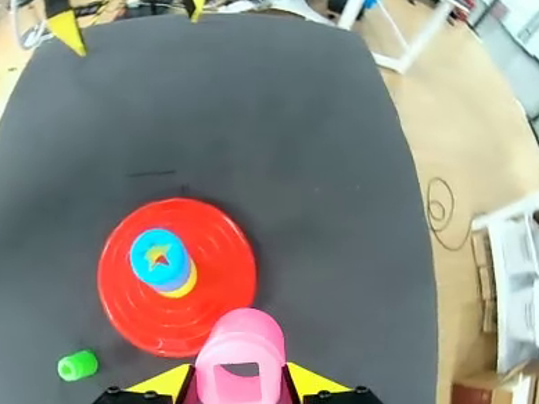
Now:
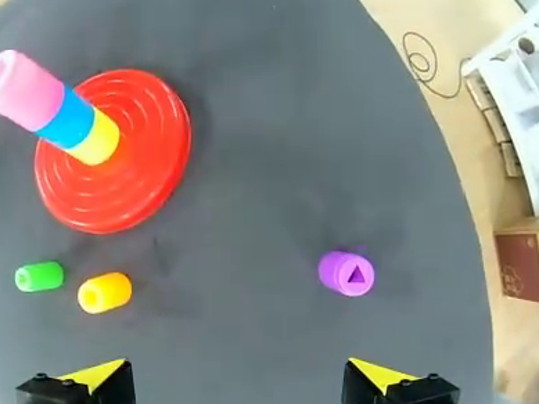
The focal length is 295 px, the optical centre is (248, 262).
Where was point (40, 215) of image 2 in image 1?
[86, 300]
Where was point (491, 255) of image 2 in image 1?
[444, 399]
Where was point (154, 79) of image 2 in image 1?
[238, 234]
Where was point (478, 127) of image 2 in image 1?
[470, 282]
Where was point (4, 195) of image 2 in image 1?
[50, 256]
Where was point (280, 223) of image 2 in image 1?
hidden
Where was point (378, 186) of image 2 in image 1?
[376, 378]
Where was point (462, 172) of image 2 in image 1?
[441, 321]
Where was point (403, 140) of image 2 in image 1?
[408, 344]
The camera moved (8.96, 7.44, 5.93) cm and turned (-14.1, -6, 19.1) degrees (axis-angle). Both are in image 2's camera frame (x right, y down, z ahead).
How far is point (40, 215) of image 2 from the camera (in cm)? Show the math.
Same point in image 1: (86, 300)
Lens distortion: too large to triangulate
Depth ~ 26.3 cm
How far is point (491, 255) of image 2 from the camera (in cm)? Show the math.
Same point in image 1: (444, 399)
Lens distortion: too large to triangulate
Depth ~ 102.0 cm
